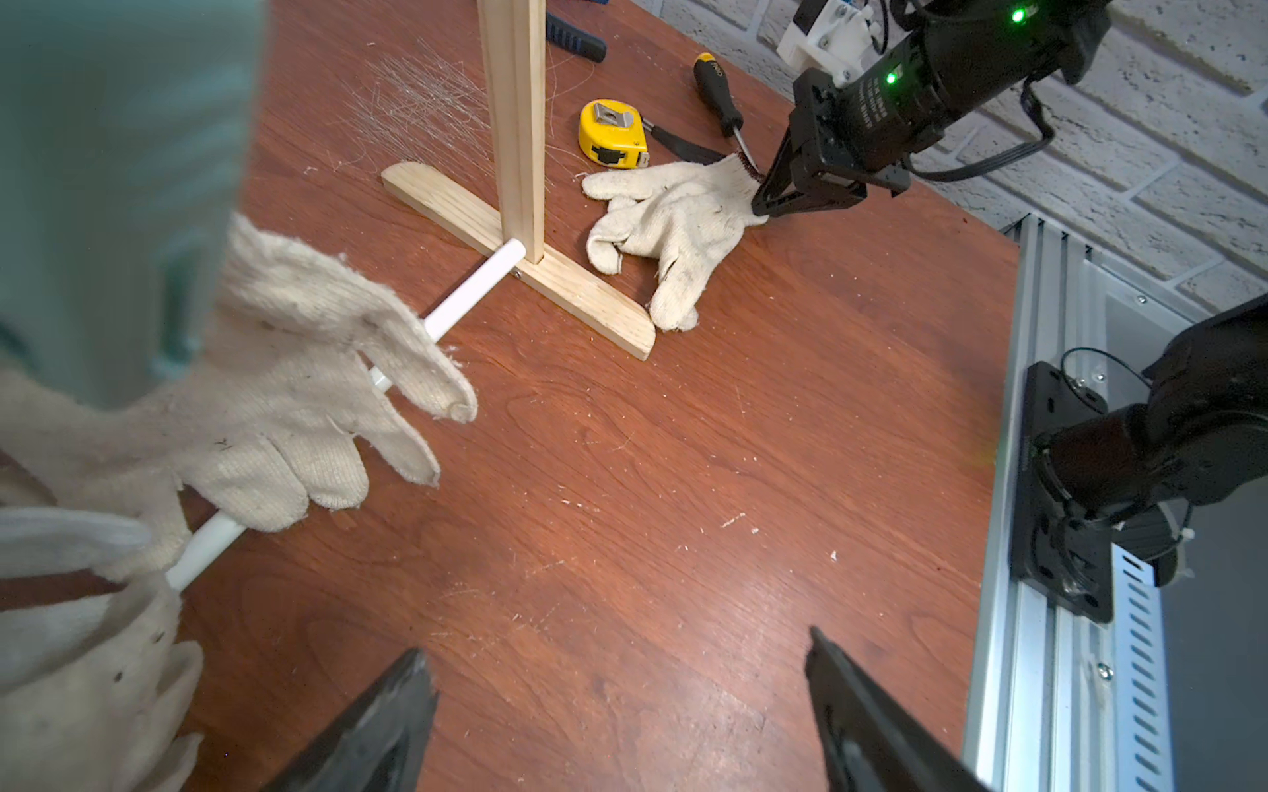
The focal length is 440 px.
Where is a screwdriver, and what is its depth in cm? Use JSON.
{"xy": [710, 78], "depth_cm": 43.8}
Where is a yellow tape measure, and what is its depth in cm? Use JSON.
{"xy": [609, 133], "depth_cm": 37.3}
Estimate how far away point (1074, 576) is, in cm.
31.4
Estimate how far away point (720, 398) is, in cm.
31.9
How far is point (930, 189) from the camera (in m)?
0.494
